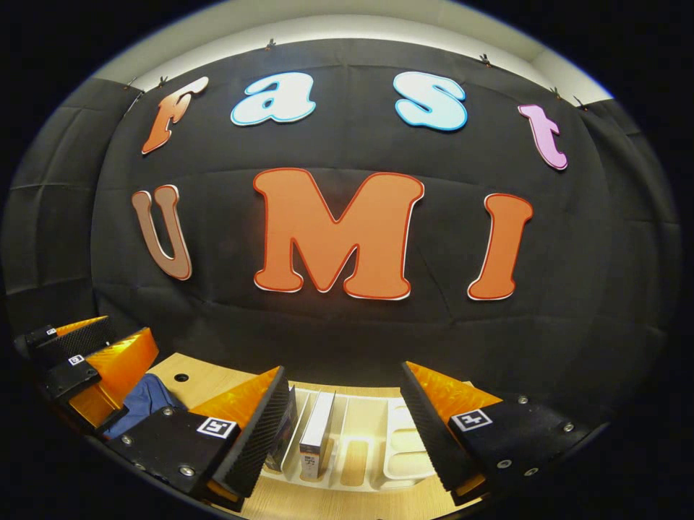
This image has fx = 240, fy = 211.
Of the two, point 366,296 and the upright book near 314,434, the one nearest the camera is the upright book near 314,434.
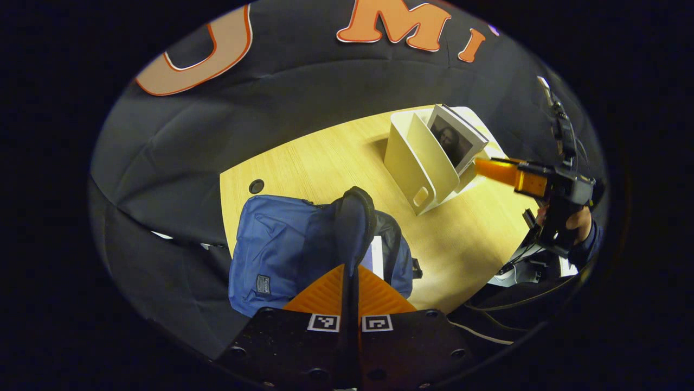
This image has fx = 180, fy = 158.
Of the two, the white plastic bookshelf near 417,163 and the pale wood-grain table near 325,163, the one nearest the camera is the white plastic bookshelf.
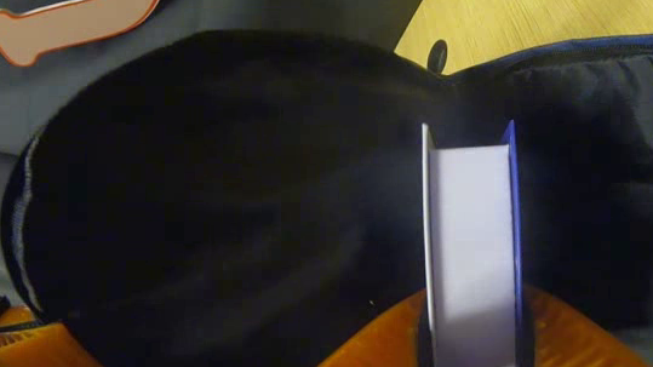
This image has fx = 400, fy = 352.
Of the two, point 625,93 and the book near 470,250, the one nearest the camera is the book near 470,250.
